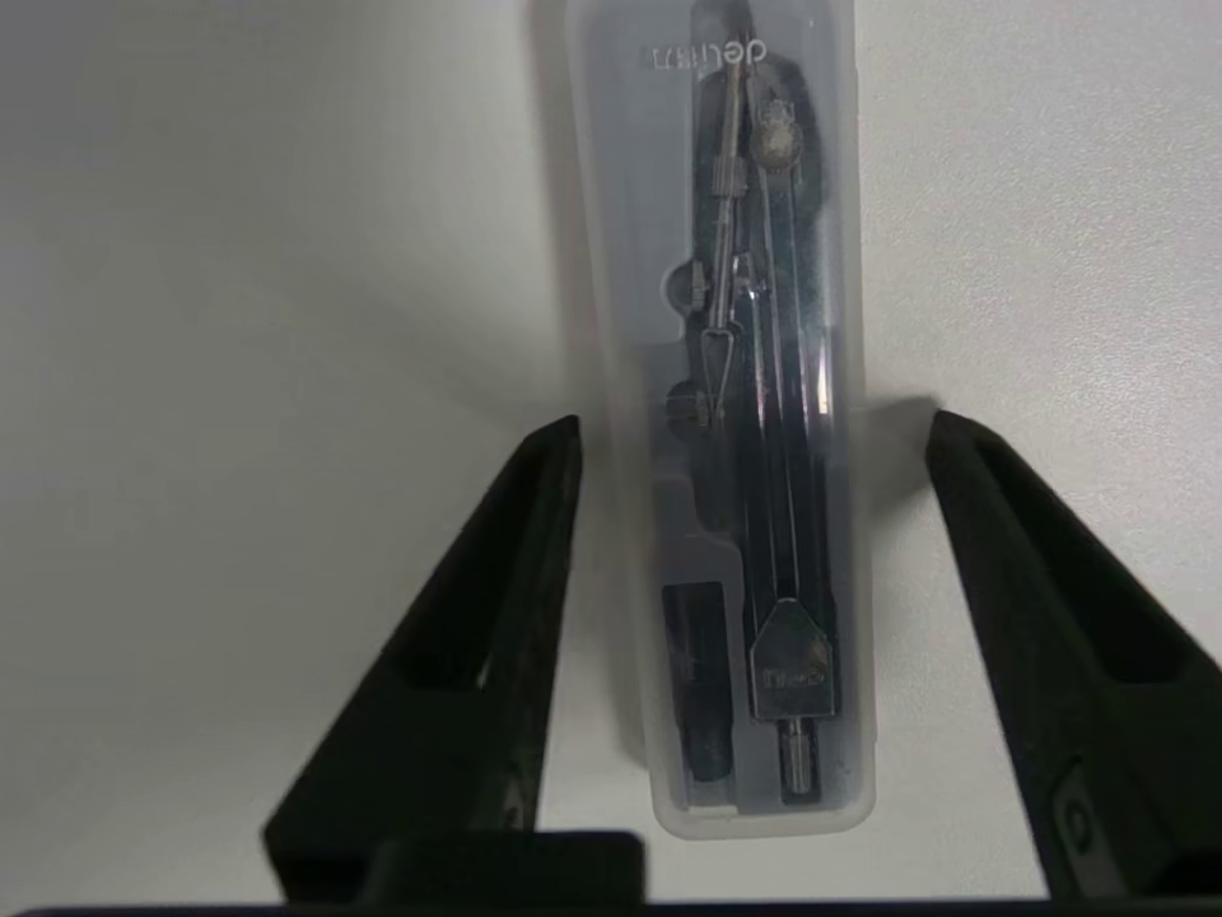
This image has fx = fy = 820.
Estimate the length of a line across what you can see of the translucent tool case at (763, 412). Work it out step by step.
Physical size ≈ 3.6 cm
Edges: (610, 421), (853, 408)
Size in the image = √((853 − 610)² + (421 − 408)²) = 243 px
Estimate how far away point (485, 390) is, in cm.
13.3
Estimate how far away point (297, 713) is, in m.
0.15
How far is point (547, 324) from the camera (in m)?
0.13
